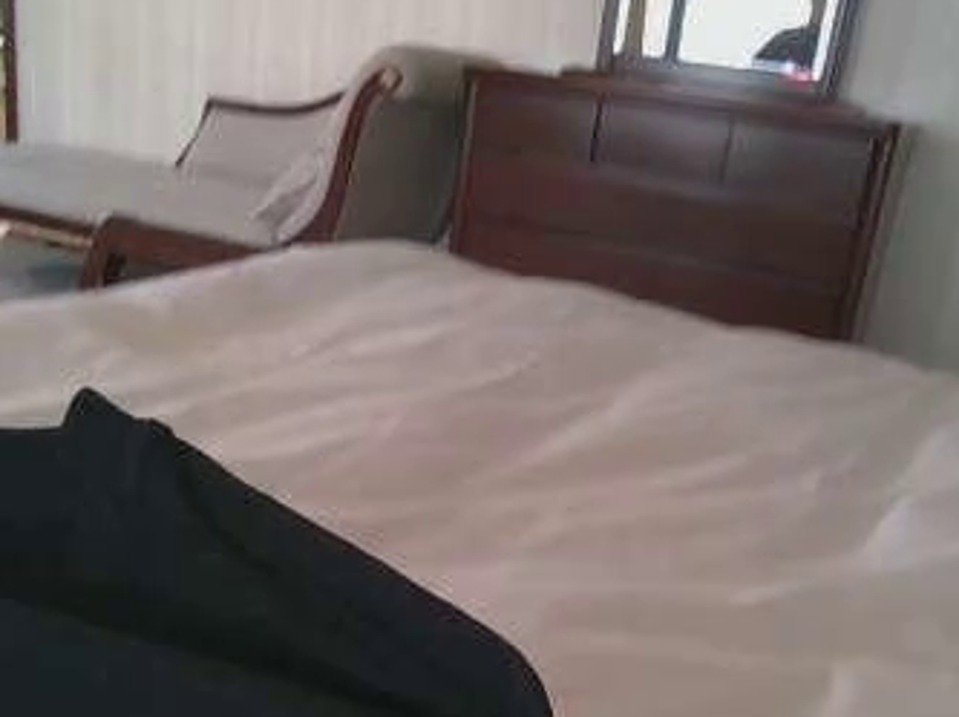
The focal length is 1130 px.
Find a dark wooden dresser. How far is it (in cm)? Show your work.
Position in the image: (724, 205)
Opposite edges: (467, 154), (877, 231)
Span in pixels = sqrt((877 - 467)^2 + (231 - 154)^2) = 417 px
Real span: about 110.5 cm
Depth = focal length * real span / span in pixels = 1130 * 110.5 / 417 = 299.4 cm
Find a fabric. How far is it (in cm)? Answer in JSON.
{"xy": [853, 591], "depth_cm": 71.5}
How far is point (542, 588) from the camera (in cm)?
67.0
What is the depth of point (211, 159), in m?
3.802
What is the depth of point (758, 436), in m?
1.016
